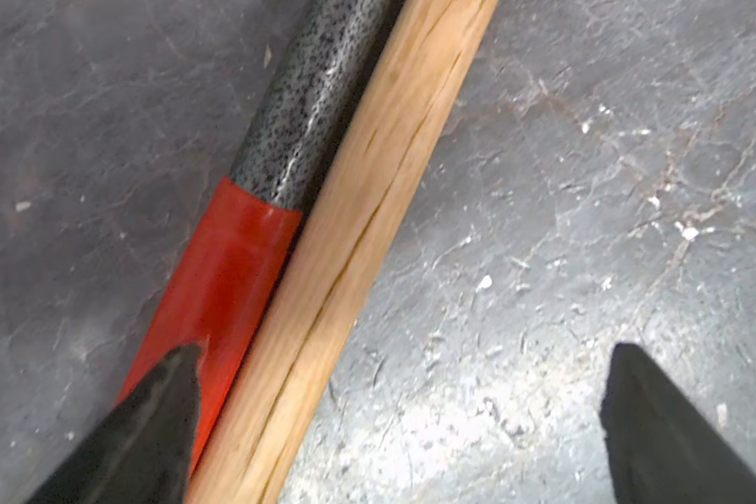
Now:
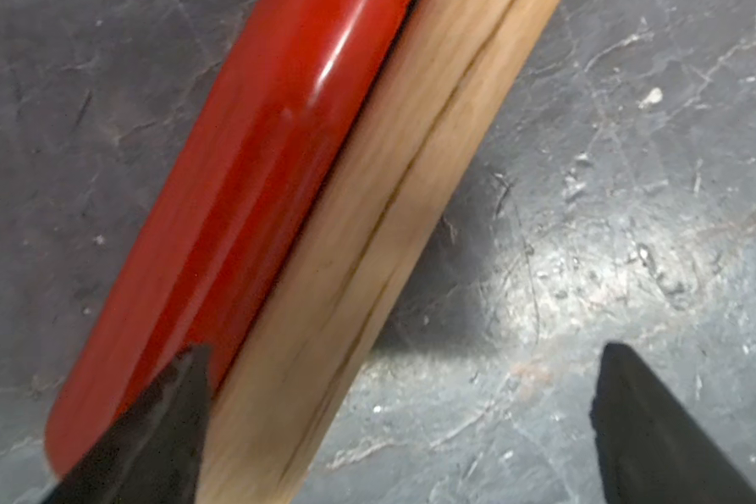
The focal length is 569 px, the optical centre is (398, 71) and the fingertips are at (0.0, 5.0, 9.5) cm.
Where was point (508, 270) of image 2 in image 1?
[385, 429]
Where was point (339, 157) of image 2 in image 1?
[241, 368]
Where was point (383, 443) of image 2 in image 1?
out of view
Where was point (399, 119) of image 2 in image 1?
[282, 336]
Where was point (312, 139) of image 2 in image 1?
[220, 360]
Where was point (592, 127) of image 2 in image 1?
[441, 310]
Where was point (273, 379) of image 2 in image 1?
out of view
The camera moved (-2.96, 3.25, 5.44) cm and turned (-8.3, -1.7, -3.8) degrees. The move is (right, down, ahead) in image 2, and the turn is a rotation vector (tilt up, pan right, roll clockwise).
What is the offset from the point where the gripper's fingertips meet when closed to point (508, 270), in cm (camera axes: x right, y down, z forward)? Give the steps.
Match in image 1: (385, 429)
Lens distortion: small
With the camera's turn undone = (385, 429) rotated by (8.3, 1.7, 3.8) degrees = (383, 322)
Shift in x = 383 - 508 = -125 px
Pixels from centre = 383 - 398 = -15 px
Depth = (focal length · move right - pixels from centre · move ahead) / shift = (569 · (-2.96) - (-15) · 5.44) / (-125) = (-1684.24 - (-81.6)) / (-125) = -1602.64 / (-125) = 12.8 cm
Right of the camera ≈ 2.5 cm
Down from the camera ≈ 4.2 cm
From the fingertips = (right, down, depth) - fingertips = (2.5, 4.2, 12.8) - (0.0, 5.0, 9.5) = (2.5, -0.8, 3.3) cm
If I closed now, would that point be between the fingertips? no
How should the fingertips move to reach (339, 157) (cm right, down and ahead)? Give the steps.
Match in image 1: (241, 368)
Lens distortion: small, but non-square pixels can throw off triangulation
Estimated depth ≈ 10.7 cm
Right of the camera = (x - centre x) · depth / focal length = (339 - 398) · 10.7 / 569 = -1.1 cm
Down from the camera = (y - centre y) · depth / focal length = (157 - 71) · 10.7 / 569 = 1.6 cm
From the fingertips = (right, down, depth) - fingertips = (-1.1, 1.6, 10.7) - (0.0, 5.0, 9.5) = (-1.1, -3.4, 1.2) cm
If I closed now, would that point be between the fingertips? no
